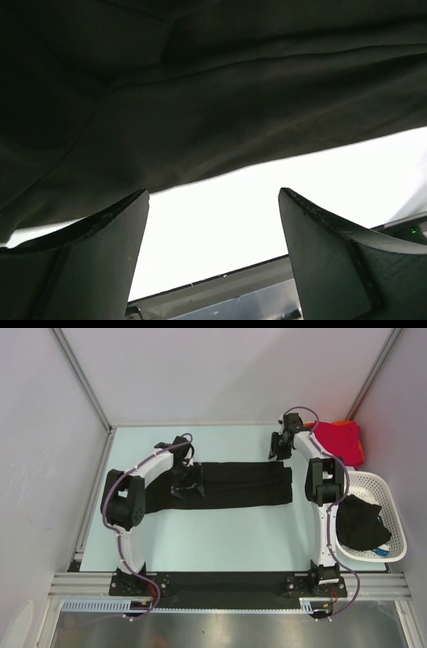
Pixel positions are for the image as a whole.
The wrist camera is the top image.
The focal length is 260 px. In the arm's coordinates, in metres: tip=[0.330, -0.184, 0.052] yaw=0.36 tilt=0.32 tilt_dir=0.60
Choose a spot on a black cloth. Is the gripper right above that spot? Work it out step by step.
Black cloth: at (220, 93)
Going straight down, the gripper lands at: (199, 160)
Offset right in the image ≈ 0.015 m
Offset up in the image ≈ 0.045 m
Image right, in the arm's axes = (cos(yaw), sin(yaw)) = (cos(0.36), sin(0.36)) = (0.936, 0.352)
Image up, in the arm's axes = (-sin(yaw), cos(yaw)) = (-0.352, 0.936)
Move = offset right × image right + offset up × image up = 0.015 × (0.936, 0.352) + 0.045 × (-0.352, 0.936) = (-0.002, 0.047) m
New position = tip + move = (0.330, -0.184) + (-0.002, 0.047) = (0.328, -0.137) m
Length of the move = √((-0.002)² + 0.047²) = 0.047 m
Lined up (within 0.02 m)? 0.047 ≥ 0.02, so no
